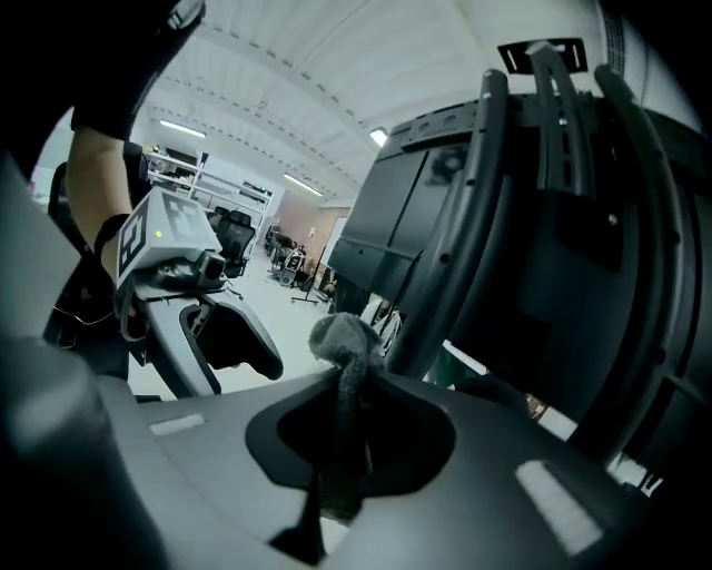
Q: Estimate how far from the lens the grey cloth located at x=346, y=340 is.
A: about 3.7 inches
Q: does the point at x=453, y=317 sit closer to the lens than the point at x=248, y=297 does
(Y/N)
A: Y
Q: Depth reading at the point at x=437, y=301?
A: about 6.4 inches
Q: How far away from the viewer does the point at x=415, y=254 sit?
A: about 13.4 inches
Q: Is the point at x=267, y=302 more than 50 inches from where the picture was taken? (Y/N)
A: Y
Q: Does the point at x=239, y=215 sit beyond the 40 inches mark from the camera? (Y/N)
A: Y
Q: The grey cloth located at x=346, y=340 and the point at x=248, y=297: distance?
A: about 110.2 inches
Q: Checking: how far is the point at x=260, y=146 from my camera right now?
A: about 119.6 inches
